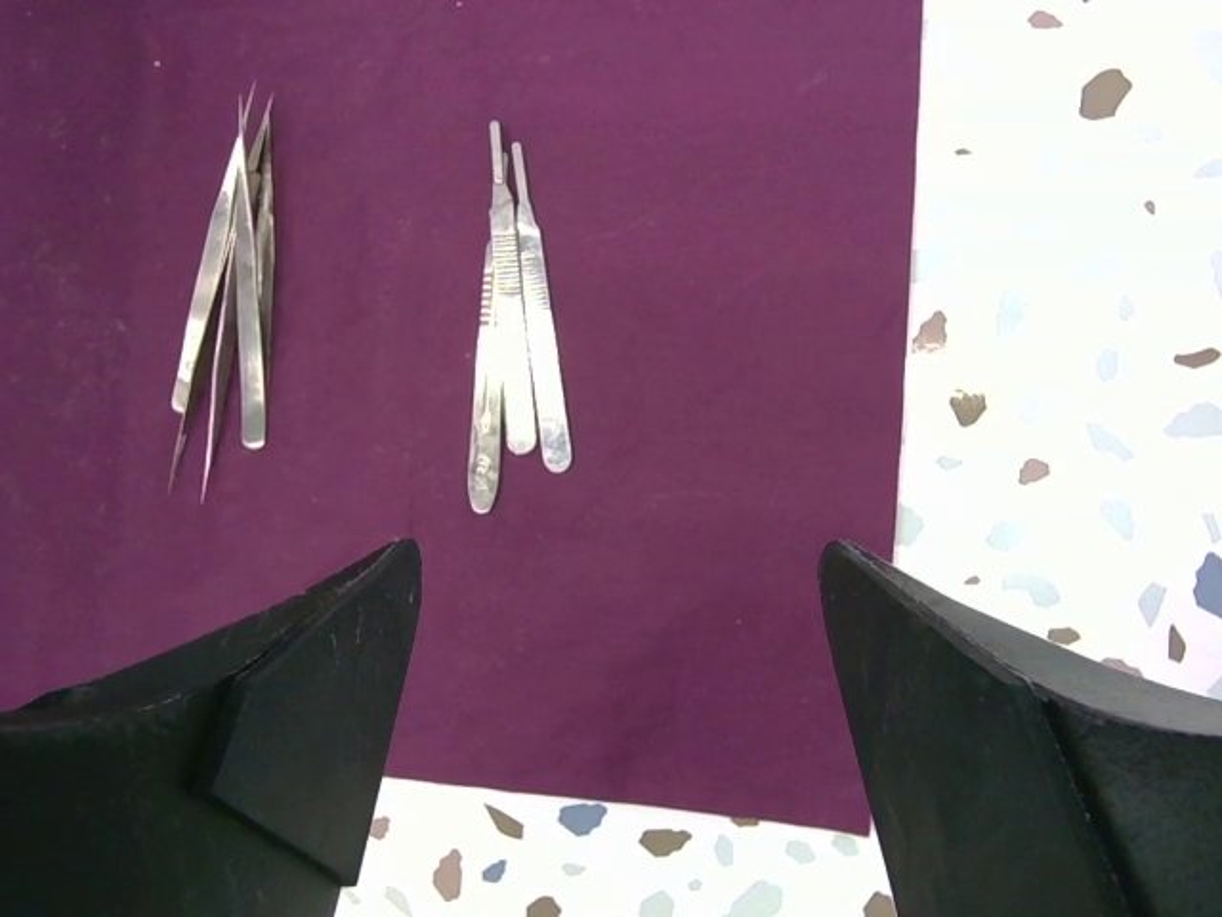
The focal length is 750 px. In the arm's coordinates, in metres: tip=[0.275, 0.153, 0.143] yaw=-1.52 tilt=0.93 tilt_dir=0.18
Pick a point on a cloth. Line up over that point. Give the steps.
Cloth: at (621, 648)
Spot straight below the gripper: (681, 534)
Gap right in the image ≈ -0.023 m
Gap up in the image ≈ -0.042 m
Image right, in the arm's axes = (cos(yaw), sin(yaw)) = (cos(-1.52), sin(-1.52)) = (0.051, -0.999)
Image up, in the arm's axes = (-sin(yaw), cos(yaw)) = (0.999, 0.051)
Move = gap right · image right + gap up · image up = -0.023 · (0.051, -0.999) + (-0.042) · (0.999, 0.051) = (-0.043, 0.021) m
Goal = tip + move = (0.275, 0.153) + (-0.043, 0.021) = (0.232, 0.174) m
Length of the move = √((-0.043)² + 0.021²) = 0.048 m
Lined up before the move (within 0.02 m)? 0.048 ≥ 0.02, so no
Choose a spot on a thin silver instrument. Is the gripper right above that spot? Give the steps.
Thin silver instrument: at (541, 325)
Spot straight below the gripper: (681, 534)
Gap right in the image ≈ -0.052 m
Gap up in the image ≈ 0.077 m
Image right, in the arm's axes = (cos(yaw), sin(yaw)) = (cos(-1.52), sin(-1.52)) = (0.051, -0.999)
Image up, in the arm's axes = (-sin(yaw), cos(yaw)) = (0.999, 0.051)
Move = gap right · image right + gap up · image up = -0.052 · (0.051, -0.999) + 0.077 · (0.999, 0.051) = (0.074, 0.056) m
Goal = tip + move = (0.275, 0.153) + (0.074, 0.056) = (0.349, 0.209) m
Length of the move = √(0.074² + 0.056²) = 0.093 m
Lined up (within 0.02 m)? 0.093 ≥ 0.02, so no
